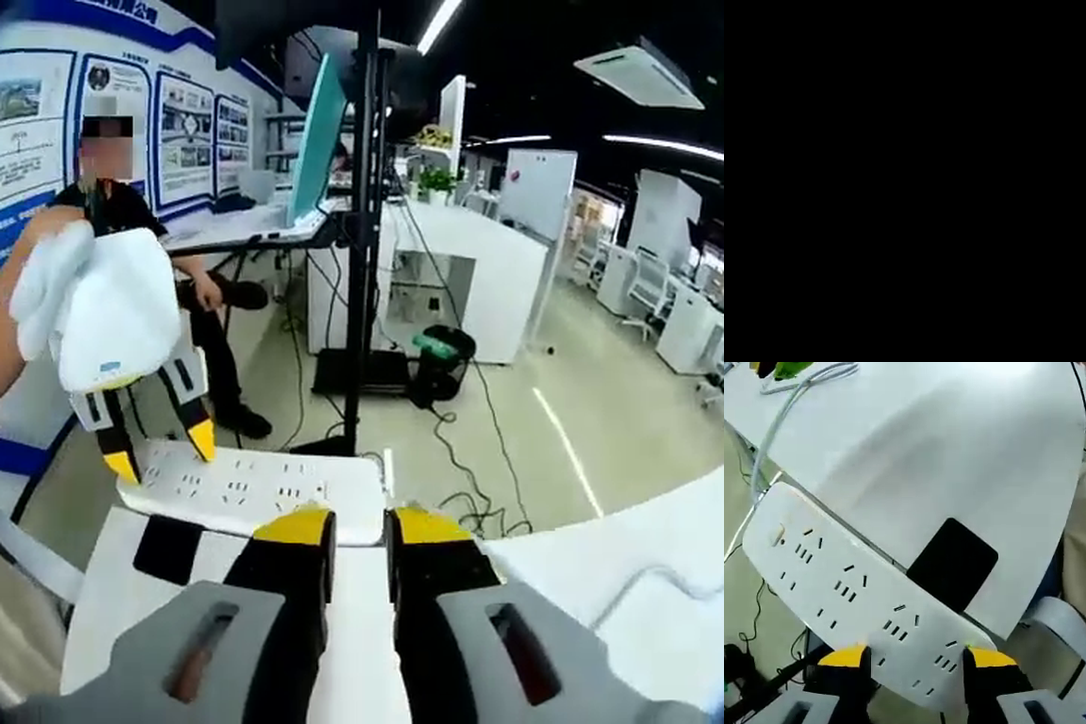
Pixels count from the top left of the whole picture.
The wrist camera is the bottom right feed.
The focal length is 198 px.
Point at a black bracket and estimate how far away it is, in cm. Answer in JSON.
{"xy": [952, 562], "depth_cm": 14.0}
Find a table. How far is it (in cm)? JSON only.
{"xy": [957, 435], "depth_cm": 15.8}
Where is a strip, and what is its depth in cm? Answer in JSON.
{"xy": [846, 590], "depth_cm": 12.4}
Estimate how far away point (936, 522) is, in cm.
14.5
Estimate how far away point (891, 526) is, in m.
0.143
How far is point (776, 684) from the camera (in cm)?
38.9
